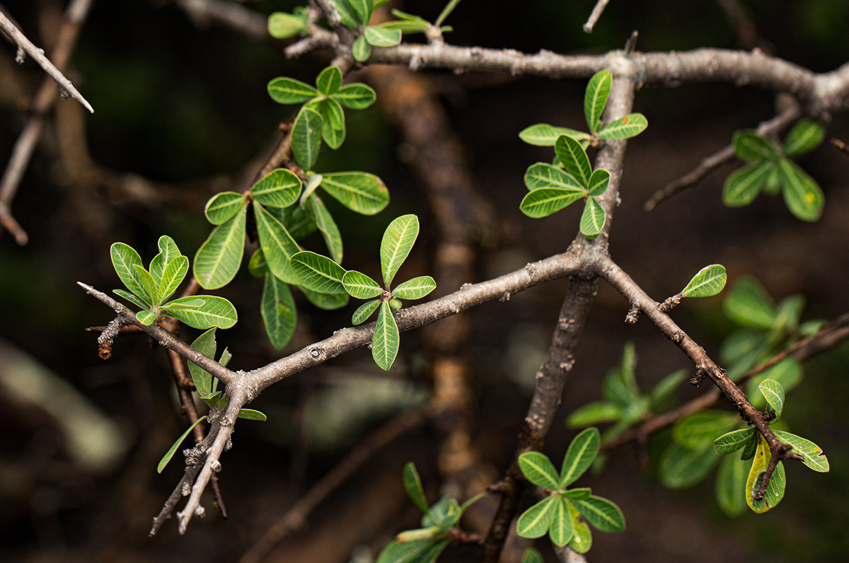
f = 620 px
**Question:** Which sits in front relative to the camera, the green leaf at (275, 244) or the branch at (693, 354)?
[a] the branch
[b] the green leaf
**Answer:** a

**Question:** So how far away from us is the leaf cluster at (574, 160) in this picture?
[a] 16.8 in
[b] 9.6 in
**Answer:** b

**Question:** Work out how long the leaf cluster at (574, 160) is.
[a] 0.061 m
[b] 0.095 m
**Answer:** a

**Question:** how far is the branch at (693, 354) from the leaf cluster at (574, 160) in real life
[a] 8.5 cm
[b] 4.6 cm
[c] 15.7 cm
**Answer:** a

